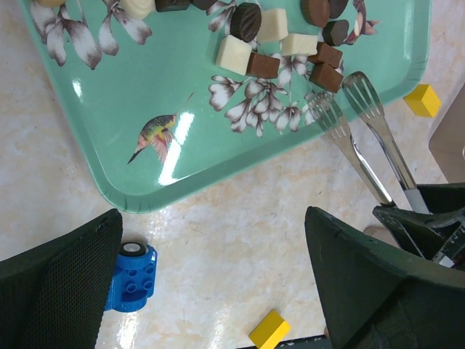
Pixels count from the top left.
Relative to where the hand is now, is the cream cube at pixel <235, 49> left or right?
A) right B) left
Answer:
A) right
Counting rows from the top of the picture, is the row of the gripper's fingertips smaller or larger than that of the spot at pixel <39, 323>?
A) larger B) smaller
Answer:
B) smaller
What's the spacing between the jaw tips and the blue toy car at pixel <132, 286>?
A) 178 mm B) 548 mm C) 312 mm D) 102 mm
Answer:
A) 178 mm
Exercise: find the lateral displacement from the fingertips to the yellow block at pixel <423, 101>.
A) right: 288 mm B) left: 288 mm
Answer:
A) right: 288 mm
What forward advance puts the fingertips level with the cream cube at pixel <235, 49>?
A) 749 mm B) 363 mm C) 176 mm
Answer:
C) 176 mm
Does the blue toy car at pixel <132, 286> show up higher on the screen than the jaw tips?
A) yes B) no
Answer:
B) no
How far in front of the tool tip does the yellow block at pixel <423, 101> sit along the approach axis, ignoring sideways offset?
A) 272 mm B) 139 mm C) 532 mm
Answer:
A) 272 mm
